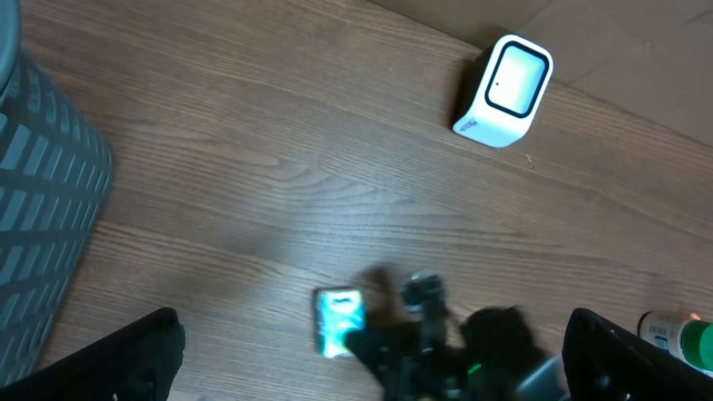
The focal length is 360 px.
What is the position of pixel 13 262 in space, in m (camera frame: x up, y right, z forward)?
(-0.039, -0.225, 0.233)

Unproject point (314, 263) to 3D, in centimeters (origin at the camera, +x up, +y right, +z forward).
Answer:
(-7.6, -5.4, 44.8)

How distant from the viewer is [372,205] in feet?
1.56

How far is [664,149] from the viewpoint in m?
0.62

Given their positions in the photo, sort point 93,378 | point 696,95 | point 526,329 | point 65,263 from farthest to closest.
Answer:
point 696,95 > point 65,263 > point 526,329 > point 93,378

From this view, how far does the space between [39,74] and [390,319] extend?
413 millimetres

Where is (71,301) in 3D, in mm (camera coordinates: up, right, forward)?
(-105, -303, 379)

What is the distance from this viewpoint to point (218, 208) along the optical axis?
16.75 inches

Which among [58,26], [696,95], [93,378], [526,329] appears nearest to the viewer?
[93,378]

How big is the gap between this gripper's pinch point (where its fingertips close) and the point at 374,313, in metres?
0.38

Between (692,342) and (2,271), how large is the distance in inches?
29.72

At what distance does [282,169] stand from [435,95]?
0.793 ft

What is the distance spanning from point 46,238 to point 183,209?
150 mm

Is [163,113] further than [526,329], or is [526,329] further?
[163,113]

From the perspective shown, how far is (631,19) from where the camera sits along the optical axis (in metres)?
0.43

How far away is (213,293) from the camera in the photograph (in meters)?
0.41

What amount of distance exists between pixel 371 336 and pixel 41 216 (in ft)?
1.03

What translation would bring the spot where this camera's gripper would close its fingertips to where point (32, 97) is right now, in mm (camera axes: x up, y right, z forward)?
(94, -188, 113)

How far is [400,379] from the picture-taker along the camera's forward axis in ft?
1.11

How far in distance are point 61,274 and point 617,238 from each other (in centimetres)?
73.6

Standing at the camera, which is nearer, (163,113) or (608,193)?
(163,113)

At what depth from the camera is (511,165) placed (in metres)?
0.54

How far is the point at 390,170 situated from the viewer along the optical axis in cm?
48.6

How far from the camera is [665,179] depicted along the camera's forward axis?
61.8cm

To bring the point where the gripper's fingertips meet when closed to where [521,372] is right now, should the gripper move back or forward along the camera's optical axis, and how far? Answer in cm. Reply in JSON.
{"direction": "forward", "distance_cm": 16.0}

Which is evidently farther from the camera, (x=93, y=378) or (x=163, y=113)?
(x=163, y=113)

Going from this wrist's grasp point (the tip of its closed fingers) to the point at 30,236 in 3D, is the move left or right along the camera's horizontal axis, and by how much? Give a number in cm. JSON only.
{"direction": "left", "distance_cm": 22.4}
